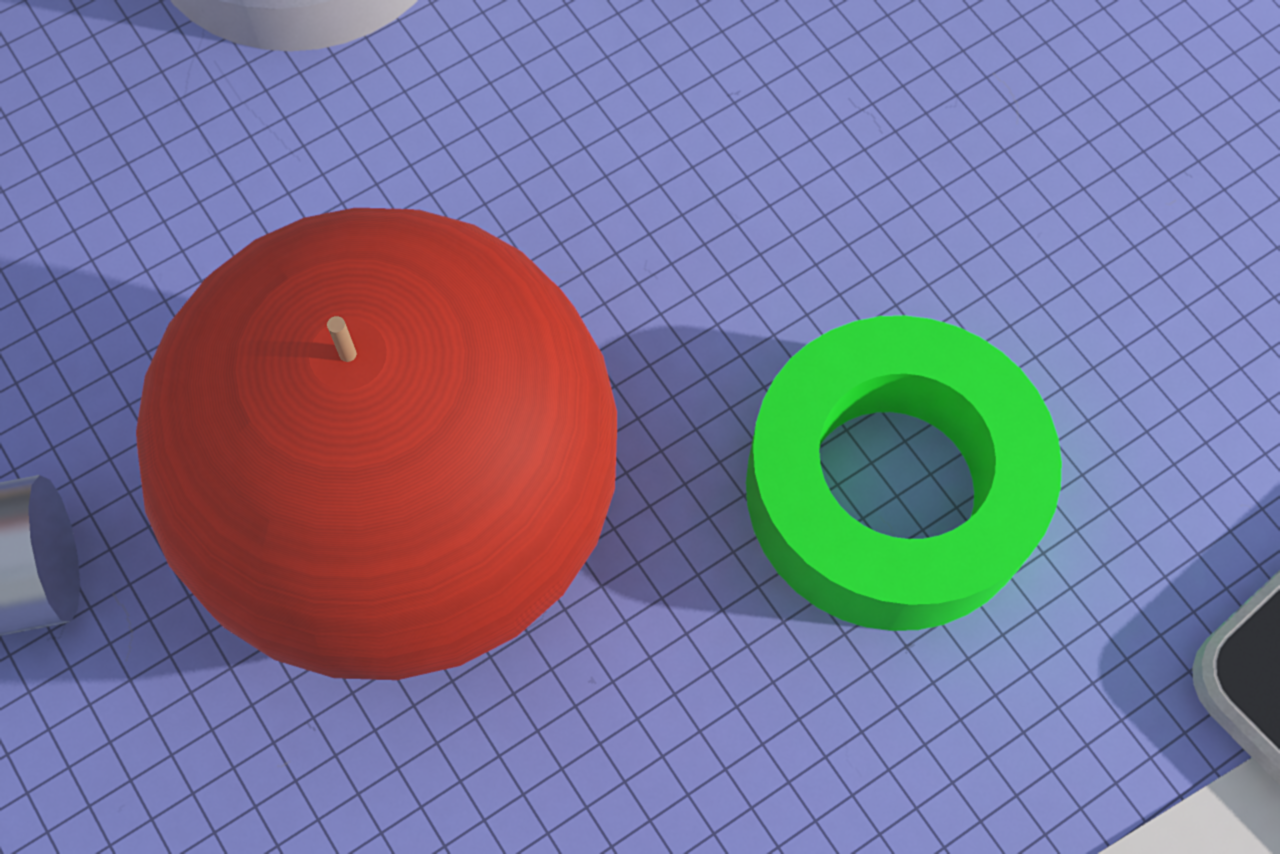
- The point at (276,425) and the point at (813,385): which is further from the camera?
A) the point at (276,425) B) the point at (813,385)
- B
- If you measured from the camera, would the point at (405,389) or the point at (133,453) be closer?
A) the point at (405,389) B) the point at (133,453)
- A
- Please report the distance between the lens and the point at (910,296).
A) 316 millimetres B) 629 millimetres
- A
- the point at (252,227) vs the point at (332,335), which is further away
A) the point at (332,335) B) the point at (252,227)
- B
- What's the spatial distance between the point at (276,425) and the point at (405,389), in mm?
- 19 millimetres
